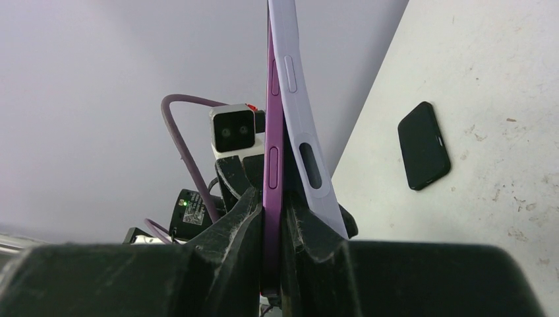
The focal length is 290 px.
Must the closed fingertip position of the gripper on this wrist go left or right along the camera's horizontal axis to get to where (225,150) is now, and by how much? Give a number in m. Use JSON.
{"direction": "left", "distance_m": 0.049}

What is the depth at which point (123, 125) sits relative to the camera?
27.01 inches

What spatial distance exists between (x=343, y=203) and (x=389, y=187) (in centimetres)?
16.0

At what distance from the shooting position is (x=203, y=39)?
665 millimetres

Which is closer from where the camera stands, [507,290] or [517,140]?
[507,290]

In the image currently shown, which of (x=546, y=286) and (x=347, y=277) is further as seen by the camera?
(x=546, y=286)

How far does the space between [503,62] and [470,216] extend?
21.6cm

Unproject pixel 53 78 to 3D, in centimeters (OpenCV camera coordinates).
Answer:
(-50.5, -17.8, 63.7)

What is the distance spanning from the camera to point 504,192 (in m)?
0.328

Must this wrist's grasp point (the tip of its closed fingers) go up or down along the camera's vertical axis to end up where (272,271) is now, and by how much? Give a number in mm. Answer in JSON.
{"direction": "down", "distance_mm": 25}

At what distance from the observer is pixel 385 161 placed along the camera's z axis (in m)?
0.566

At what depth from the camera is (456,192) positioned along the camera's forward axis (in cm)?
38.9

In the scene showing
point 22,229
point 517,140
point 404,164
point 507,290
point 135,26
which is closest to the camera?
point 507,290

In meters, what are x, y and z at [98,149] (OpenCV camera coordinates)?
(-0.436, -0.021, 0.692)

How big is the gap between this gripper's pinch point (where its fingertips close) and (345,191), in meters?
0.553

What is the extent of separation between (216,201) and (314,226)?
249mm

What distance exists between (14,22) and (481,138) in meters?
0.896

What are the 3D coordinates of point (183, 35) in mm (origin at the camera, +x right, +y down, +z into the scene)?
(-216, -281, 656)

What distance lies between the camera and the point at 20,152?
2.193 ft

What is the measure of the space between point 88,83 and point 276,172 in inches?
27.86

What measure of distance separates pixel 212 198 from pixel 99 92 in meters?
0.515

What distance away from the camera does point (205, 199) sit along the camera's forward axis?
1.037 ft

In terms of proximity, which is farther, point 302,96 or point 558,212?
point 558,212

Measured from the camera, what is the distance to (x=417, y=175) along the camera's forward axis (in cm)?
45.4

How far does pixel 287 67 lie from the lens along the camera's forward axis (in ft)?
0.411

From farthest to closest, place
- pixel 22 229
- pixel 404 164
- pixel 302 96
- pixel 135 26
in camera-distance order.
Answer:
pixel 22 229 > pixel 135 26 > pixel 404 164 > pixel 302 96

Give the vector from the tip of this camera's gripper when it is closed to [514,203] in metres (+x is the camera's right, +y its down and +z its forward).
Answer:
(0.267, 0.033, 0.165)
